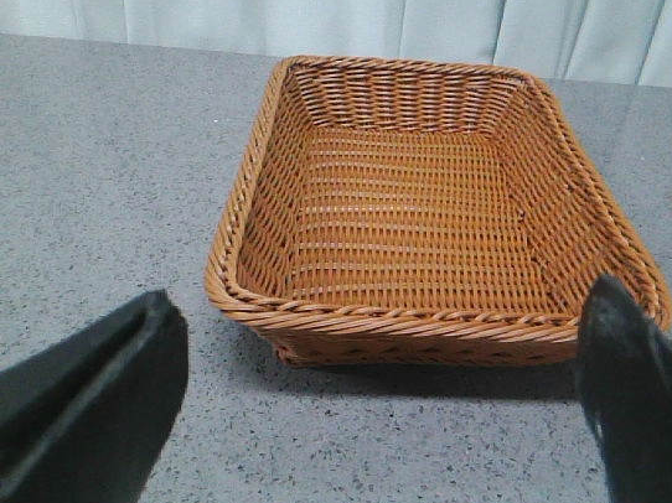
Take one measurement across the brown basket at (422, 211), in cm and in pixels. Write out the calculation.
Actual span: about 24.1 cm
Edges: (225, 210), (622, 212)
Span in the image = sqrt((622 - 225)^2 + (212 - 210)^2) = 397 px
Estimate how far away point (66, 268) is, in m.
0.39
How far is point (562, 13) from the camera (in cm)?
71.1
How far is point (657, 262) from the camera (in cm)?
45.4
